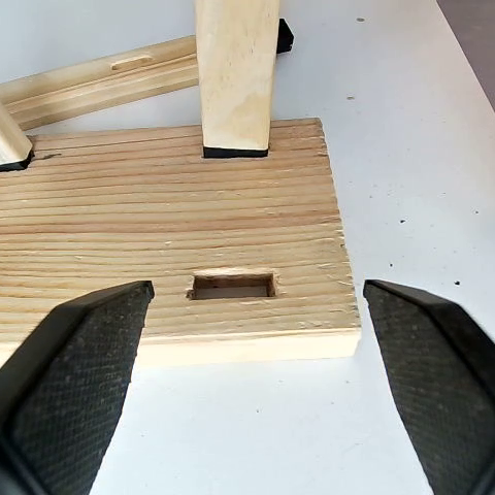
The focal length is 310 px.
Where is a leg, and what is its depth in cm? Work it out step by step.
Location: (235, 30)
Opposite edges: (199, 78), (272, 78)
Apparent span = 272 - 199 = 73 px
Actual span ≈ 3.6 cm
Depth = focal length · actual span / apparent span = 310 · 3.6 / 73 = 15.3 cm
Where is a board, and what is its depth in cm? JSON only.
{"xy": [109, 208], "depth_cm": 16.5}
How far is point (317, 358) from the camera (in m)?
0.142
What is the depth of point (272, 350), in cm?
13.5
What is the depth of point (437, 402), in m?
0.063
